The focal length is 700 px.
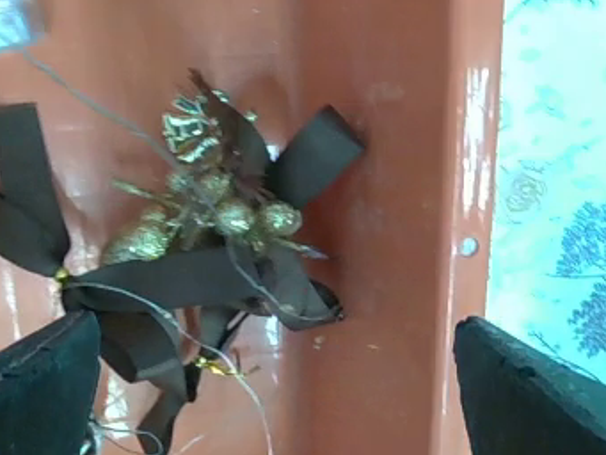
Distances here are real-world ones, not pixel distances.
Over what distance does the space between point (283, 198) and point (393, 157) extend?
41 mm

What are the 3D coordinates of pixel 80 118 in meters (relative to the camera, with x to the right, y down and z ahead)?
(-0.085, -0.042, 0.263)

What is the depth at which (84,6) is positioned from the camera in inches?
9.94

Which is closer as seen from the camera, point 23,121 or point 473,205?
point 473,205

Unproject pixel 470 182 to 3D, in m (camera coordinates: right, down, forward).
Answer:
(0.046, -0.012, 0.193)

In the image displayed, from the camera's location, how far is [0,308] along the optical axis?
0.910 feet

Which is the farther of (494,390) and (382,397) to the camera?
(382,397)

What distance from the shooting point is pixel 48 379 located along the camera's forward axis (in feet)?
0.377

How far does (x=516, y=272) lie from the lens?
329 millimetres

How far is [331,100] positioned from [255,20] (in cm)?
5.0

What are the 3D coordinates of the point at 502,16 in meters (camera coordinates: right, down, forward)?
(0.052, -0.055, 0.184)

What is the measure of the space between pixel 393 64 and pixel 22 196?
0.479 ft

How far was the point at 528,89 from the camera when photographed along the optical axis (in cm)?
30.6

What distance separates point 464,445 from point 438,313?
0.046m

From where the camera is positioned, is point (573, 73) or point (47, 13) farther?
point (573, 73)

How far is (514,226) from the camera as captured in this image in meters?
0.322

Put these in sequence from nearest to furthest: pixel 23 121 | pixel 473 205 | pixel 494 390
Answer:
pixel 494 390 → pixel 473 205 → pixel 23 121

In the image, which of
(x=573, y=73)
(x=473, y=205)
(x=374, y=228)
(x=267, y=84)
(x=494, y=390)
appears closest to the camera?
(x=494, y=390)

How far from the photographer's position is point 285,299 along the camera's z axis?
0.802 ft

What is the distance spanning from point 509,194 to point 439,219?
0.131 m

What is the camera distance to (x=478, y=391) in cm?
13.1

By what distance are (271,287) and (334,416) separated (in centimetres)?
8.2

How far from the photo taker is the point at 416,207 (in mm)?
209
